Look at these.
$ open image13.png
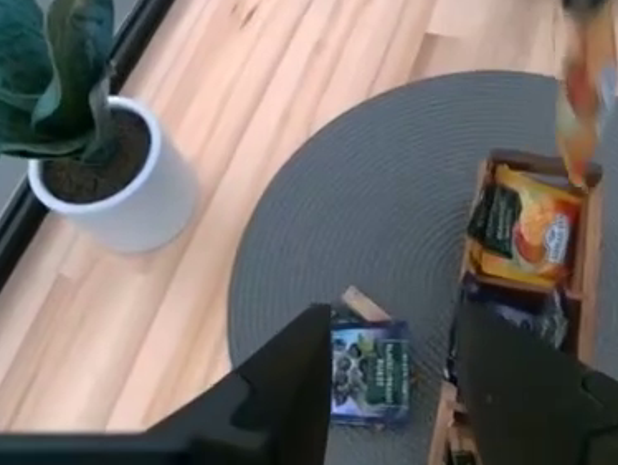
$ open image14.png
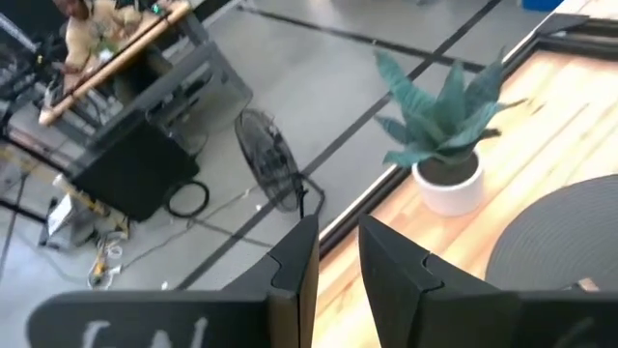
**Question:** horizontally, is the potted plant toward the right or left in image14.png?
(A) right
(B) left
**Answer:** (A)

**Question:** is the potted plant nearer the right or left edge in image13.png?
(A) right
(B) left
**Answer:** (B)

